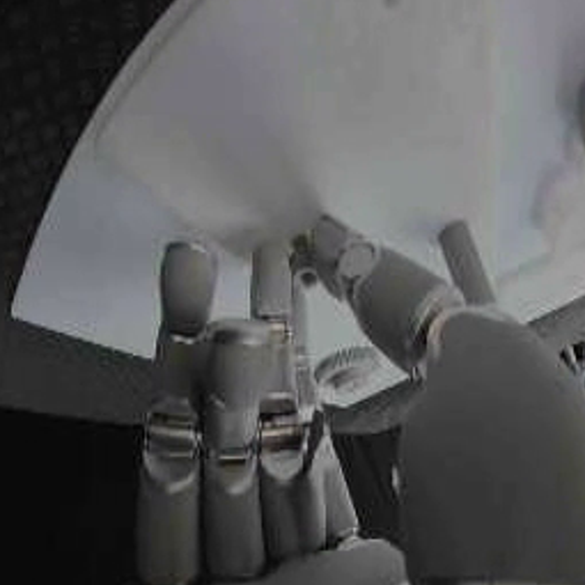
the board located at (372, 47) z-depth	7.6 cm
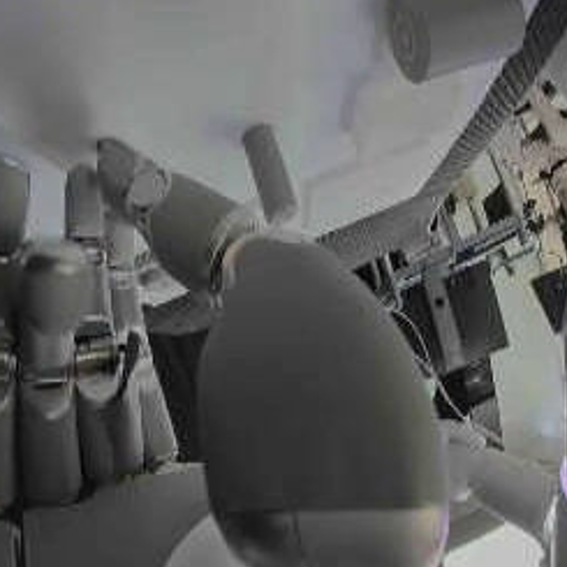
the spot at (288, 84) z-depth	13.2 cm
